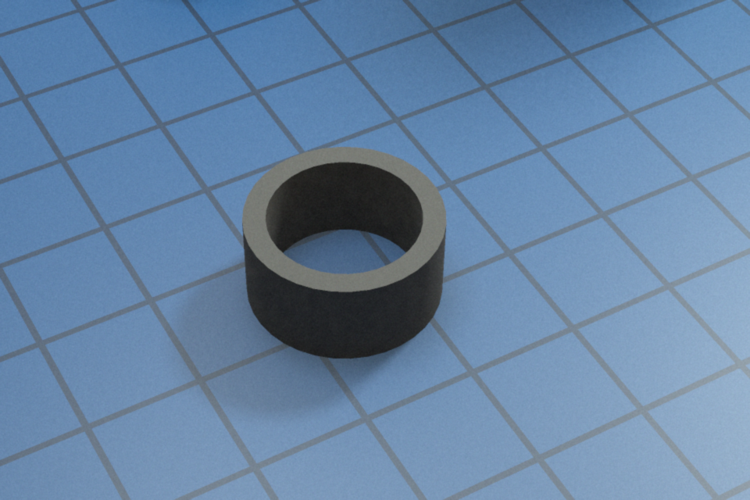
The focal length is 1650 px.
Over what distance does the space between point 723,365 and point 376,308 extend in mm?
171

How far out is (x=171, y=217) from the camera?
86.2cm

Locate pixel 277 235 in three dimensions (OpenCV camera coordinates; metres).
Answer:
(-0.049, -0.007, 0.831)

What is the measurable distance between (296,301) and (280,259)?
2.1 cm

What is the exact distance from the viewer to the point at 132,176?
2.897 feet

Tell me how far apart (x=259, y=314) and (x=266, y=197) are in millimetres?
57

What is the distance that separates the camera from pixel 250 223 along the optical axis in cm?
79.2

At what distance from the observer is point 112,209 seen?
2.839 feet

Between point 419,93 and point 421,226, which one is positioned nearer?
point 421,226

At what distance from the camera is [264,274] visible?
30.69 inches

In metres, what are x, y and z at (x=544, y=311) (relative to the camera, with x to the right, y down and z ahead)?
(0.084, 0.030, 0.820)

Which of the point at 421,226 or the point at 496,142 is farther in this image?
the point at 496,142

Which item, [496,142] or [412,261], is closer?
[412,261]

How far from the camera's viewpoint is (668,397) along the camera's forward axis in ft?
2.570

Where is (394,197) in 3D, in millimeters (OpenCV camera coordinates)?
(10, -26, 827)

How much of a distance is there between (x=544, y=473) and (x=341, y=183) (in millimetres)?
183

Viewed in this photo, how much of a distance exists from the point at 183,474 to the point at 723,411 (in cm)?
25.3

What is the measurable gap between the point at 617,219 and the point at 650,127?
7.6 centimetres

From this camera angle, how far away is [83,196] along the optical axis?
0.872 meters

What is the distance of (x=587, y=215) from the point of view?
0.867 meters

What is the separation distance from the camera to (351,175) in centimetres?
82.9
